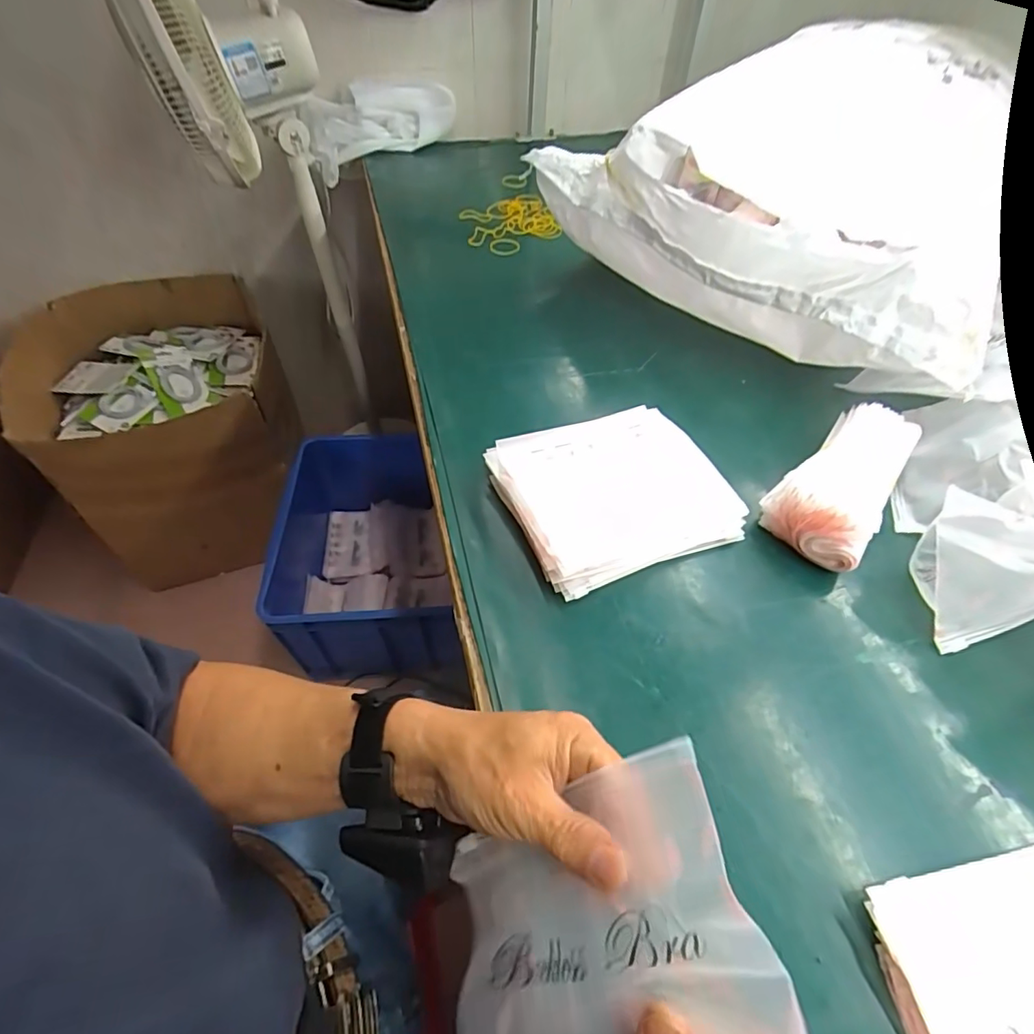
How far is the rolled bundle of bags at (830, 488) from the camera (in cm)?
51.3
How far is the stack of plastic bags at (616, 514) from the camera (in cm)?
50.2
